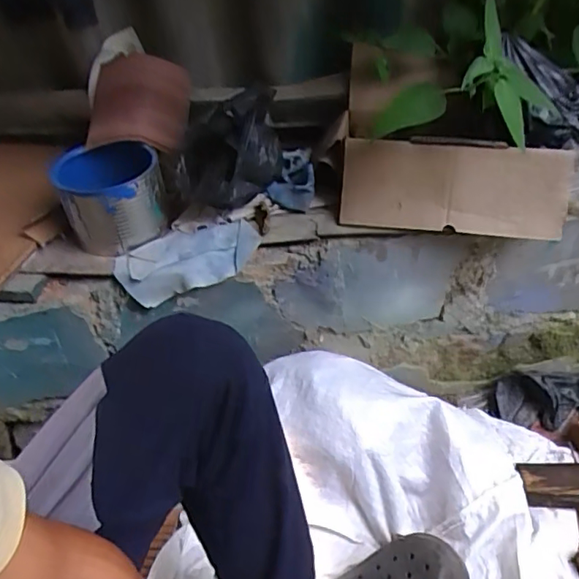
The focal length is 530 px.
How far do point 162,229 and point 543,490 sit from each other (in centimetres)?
70.9

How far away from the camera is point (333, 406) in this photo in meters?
0.773

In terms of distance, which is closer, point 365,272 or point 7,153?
point 365,272

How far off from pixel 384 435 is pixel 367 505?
104 mm

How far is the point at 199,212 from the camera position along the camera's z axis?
858 millimetres

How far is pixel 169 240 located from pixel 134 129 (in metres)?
0.192

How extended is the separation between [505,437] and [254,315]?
18.59 inches

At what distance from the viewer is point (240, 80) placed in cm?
99.6

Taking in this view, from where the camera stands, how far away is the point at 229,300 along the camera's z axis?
81.5 cm

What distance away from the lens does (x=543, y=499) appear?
2.657ft

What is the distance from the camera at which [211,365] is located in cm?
46.8

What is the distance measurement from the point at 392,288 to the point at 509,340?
11.04 inches

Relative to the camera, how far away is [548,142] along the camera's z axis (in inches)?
30.98

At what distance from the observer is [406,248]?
32.47 inches

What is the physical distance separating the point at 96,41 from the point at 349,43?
0.439 meters

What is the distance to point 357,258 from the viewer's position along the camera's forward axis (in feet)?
2.724

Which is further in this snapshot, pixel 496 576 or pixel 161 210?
pixel 161 210

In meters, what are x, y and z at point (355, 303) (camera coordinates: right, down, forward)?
(0.110, 0.024, 0.884)

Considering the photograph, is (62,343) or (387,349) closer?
(62,343)

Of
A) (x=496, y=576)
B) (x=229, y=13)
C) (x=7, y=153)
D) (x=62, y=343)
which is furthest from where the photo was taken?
(x=7, y=153)

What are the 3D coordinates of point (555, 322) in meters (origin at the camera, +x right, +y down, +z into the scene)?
(0.481, 0.059, 0.961)

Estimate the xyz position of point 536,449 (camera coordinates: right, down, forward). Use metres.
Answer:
(0.412, 0.266, 0.885)

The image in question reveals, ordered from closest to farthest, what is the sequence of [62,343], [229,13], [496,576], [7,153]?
[496,576]
[62,343]
[229,13]
[7,153]
